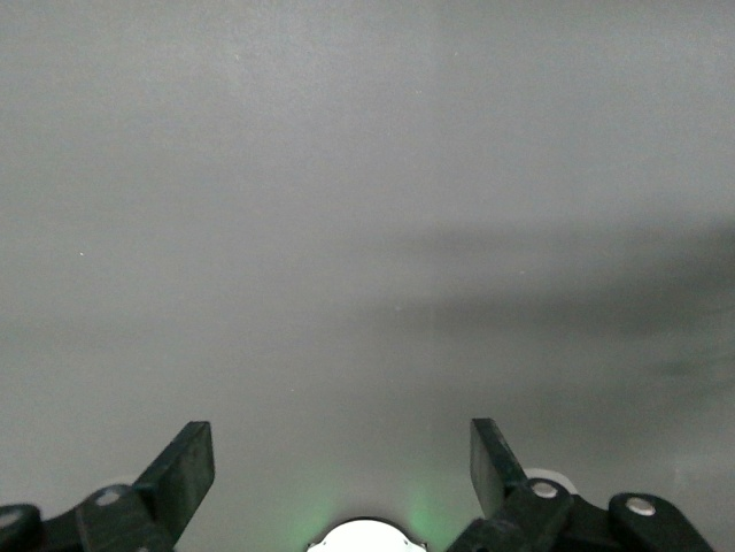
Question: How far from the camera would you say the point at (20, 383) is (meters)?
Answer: Its depth is about 0.599 meters.

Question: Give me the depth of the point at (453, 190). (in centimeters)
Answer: 50.6 centimeters.

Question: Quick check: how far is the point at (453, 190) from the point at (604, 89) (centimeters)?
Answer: I'd say 18.9 centimeters.

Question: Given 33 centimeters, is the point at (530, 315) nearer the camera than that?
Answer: No

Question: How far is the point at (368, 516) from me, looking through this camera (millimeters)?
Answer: 665 millimeters from the camera.

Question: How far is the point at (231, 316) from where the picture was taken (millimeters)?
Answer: It's 562 millimeters away.

